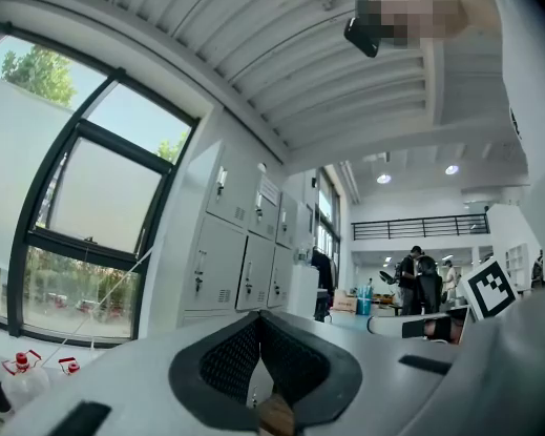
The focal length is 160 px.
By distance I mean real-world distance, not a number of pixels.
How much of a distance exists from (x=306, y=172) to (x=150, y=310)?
9.564 ft

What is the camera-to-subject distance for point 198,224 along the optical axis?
64.5 cm

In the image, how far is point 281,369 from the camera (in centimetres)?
7.0

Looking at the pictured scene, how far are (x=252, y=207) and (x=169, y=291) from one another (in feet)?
2.084

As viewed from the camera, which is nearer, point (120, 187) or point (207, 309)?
point (207, 309)

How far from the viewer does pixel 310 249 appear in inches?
63.00

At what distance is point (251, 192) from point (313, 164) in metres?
1.408

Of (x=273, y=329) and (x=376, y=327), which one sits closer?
(x=273, y=329)

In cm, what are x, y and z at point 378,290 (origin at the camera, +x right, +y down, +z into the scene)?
(416.0, 267.1, 526.3)

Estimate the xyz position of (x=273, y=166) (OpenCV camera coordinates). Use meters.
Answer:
(0.021, -0.674, 2.050)

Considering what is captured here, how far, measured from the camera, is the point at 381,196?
229.99 inches

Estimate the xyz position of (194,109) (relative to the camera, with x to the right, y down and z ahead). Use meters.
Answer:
(-0.736, -1.104, 1.322)

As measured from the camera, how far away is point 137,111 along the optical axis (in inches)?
38.41

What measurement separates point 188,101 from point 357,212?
663.0cm

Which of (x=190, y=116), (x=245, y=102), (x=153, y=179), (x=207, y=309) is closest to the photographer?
(x=207, y=309)

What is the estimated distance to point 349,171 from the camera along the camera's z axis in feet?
16.840

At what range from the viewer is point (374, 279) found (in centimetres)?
548.6

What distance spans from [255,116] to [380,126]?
139.6 centimetres

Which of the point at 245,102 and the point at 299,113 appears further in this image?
the point at 299,113

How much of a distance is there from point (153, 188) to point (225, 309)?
110.7 centimetres

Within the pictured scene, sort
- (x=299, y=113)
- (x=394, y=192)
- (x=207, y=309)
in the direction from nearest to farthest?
(x=207, y=309), (x=299, y=113), (x=394, y=192)

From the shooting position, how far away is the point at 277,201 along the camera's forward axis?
1168 millimetres

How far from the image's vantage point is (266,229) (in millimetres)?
1022
